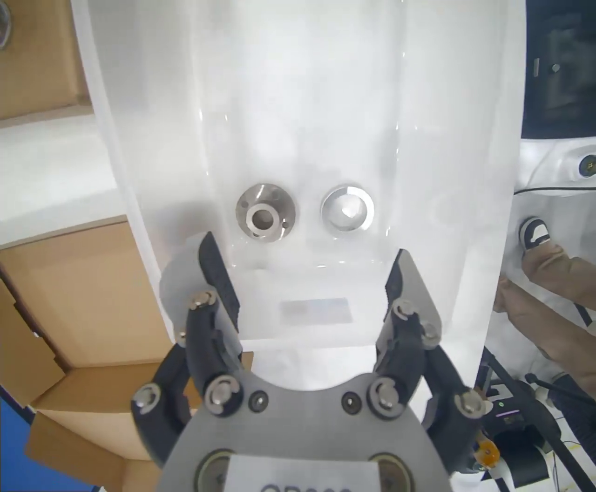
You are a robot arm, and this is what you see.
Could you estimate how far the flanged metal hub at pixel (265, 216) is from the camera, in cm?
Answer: about 20.2 cm
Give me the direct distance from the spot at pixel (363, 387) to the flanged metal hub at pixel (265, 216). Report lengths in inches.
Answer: about 6.4 in
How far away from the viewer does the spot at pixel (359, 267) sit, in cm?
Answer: about 24.5 cm
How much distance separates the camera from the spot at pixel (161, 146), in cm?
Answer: about 16.8 cm
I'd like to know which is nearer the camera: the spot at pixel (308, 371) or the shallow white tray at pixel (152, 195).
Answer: the shallow white tray at pixel (152, 195)
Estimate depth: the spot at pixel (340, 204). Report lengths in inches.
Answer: about 8.6 in
